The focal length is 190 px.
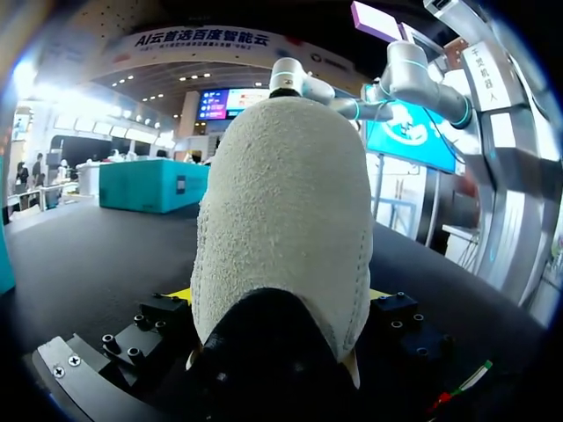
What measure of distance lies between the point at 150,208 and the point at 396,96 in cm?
72.4

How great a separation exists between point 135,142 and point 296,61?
6758mm

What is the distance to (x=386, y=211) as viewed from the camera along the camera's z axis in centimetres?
305.2

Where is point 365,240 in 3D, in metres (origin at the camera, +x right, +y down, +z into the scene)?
(0.029, 0.008, 0.058)

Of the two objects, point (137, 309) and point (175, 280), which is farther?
point (175, 280)

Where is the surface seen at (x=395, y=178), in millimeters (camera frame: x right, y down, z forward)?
(2397, -759, 3290)

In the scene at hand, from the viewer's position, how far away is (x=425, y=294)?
156 millimetres

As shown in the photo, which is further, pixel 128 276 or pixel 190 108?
pixel 190 108

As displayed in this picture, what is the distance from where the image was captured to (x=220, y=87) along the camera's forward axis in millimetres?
5973

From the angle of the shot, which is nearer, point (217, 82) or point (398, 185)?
point (398, 185)

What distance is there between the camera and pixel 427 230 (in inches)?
60.23

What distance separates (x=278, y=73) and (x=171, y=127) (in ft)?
24.105

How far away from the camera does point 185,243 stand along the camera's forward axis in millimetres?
260

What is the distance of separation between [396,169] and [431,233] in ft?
7.472

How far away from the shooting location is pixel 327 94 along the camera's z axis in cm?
47.3

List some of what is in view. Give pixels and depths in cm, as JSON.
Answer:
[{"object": "white shoe", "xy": [281, 202], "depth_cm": 5.2}]

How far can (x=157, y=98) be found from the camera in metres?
4.919

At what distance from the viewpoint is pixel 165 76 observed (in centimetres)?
432.0
